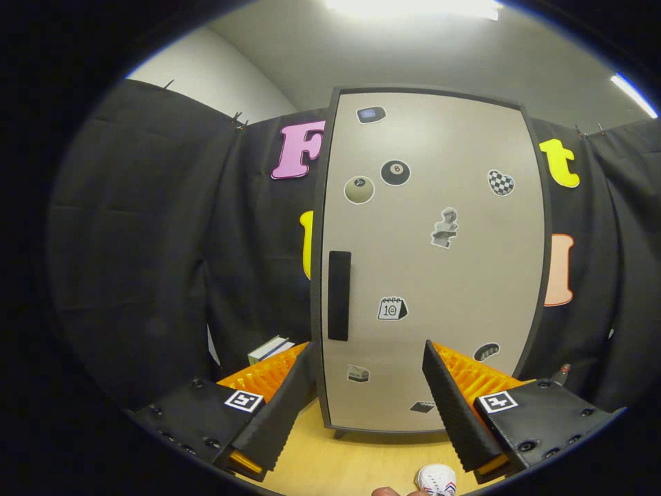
- Check the photo: how much farther is the spot at column 242, row 259 than the spot at column 372, row 326?
[A] 105.0 centimetres
[B] 33.3 centimetres
[C] 59.1 centimetres
[D] 186.6 centimetres
- [C]
- From the camera's point of view, how much farther is the spot at column 295, row 151 than the spot at column 508, row 222?
[A] 64.1 centimetres
[B] 119.1 centimetres
- [A]
- Does the spot at column 270, row 374 fall at a range of less than 7 centimetres from the camera?
[A] Yes
[B] No
- [B]
- Which sits in front relative to the camera, the spot at column 325, row 348 or the spot at column 303, row 187?
[A] the spot at column 303, row 187
[B] the spot at column 325, row 348
- [B]
- If you measured straight from the spot at column 270, row 374 to the spot at column 325, row 348 with a ruler, what would you get?
[A] 103.1 centimetres
[B] 26.5 centimetres
[C] 52.3 centimetres
- [B]
- Can you estimate how far the spot at column 372, row 326 is from the spot at column 508, row 222?
[A] 27.4 centimetres
[B] 50.4 centimetres
[C] 14.9 centimetres
- [A]
